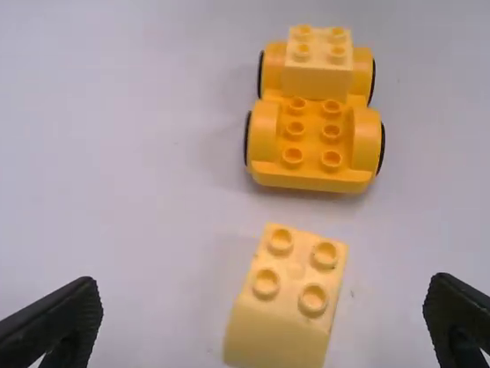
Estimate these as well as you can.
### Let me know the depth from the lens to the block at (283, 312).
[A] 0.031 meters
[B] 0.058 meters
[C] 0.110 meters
[C] 0.110 meters

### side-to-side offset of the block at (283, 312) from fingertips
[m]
right by 0.006 meters

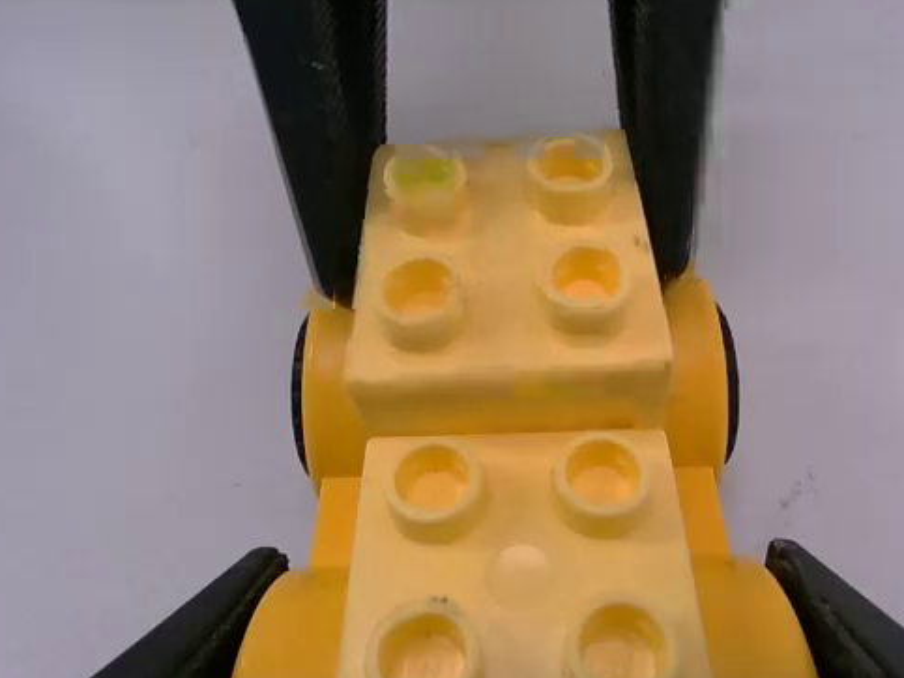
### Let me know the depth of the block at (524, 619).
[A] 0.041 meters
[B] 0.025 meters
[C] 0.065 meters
[C] 0.065 meters

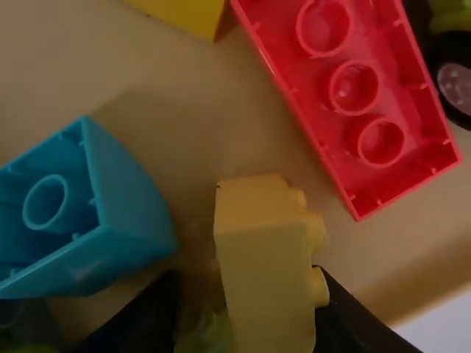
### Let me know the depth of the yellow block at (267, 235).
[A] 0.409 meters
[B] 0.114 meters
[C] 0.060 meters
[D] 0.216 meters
[C] 0.060 meters

